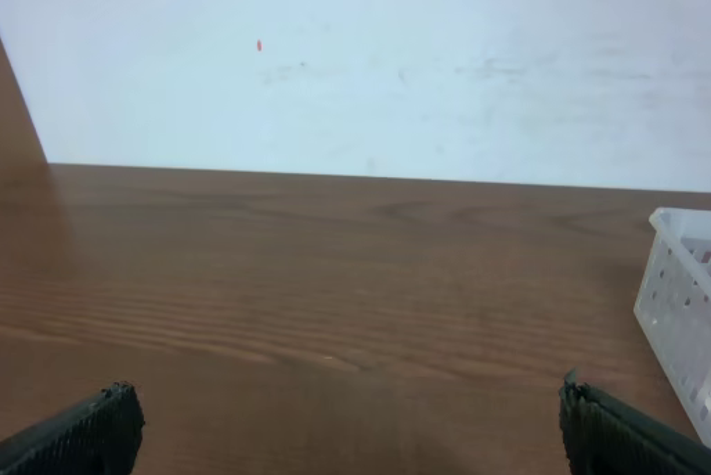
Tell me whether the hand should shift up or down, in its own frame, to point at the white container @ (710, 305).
down

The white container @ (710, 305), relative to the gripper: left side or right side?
right

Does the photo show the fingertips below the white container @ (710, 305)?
yes

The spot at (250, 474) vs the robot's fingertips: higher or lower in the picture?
lower

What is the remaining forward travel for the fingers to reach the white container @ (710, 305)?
0.151 m

